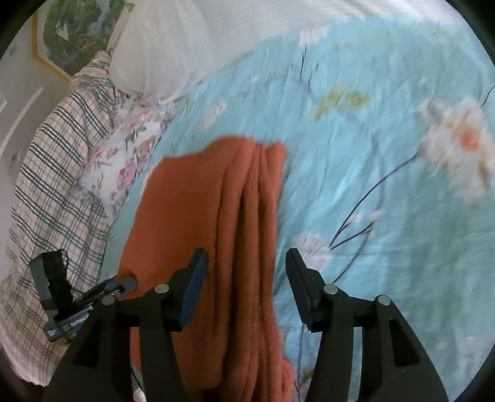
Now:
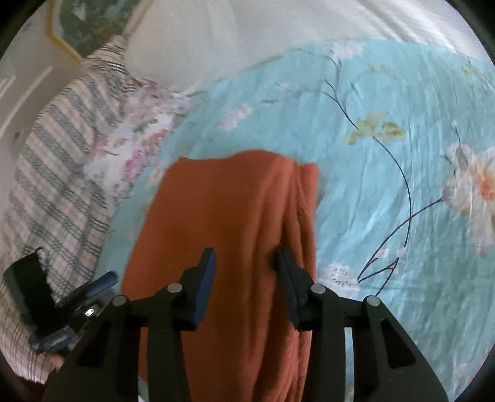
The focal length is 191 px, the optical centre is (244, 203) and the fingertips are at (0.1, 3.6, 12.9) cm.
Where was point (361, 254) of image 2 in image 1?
[332, 221]
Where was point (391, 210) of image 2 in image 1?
[361, 175]
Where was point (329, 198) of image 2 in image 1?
[296, 172]
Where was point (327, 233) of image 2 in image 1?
[295, 205]
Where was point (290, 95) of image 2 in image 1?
[261, 84]
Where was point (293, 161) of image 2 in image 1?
[257, 144]
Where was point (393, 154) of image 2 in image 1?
[360, 121]
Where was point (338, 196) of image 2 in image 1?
[305, 169]
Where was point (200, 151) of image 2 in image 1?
[183, 150]
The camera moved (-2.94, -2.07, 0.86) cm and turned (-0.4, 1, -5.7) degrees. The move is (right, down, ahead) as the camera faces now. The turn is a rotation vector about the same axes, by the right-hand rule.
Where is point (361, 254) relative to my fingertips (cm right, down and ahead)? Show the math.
Same point in image 1: (332, 221)
Lens distortion: too large to triangulate
Depth by eye ≈ 12.5 cm
Right of the camera ≈ 9.2 cm
Down from the camera ≈ 4.0 cm
Offset = (right, down, depth) − fingertips = (9.2, 4.0, 12.5) − (0.1, 3.6, 12.9) = (9.1, 0.4, -0.4) cm
Between the fingers? no
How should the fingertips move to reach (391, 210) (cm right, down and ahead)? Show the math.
Same point in image 1: (361, 175)
Lens distortion: too large to triangulate
Depth by eye ≈ 12.6 cm
Right of the camera ≈ 12.4 cm
Down from the camera ≈ 0.6 cm
Offset = (right, down, depth) − fingertips = (12.4, 0.6, 12.6) − (0.1, 3.6, 12.9) = (12.3, -3.0, -0.3) cm
Between the fingers? no
